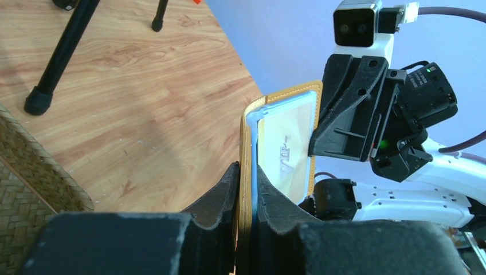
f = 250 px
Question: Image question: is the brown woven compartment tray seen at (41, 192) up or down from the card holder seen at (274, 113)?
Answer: Down.

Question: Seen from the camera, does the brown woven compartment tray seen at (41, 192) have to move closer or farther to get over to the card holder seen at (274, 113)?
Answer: Closer.

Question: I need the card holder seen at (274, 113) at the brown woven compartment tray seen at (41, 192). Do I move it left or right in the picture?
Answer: Left.

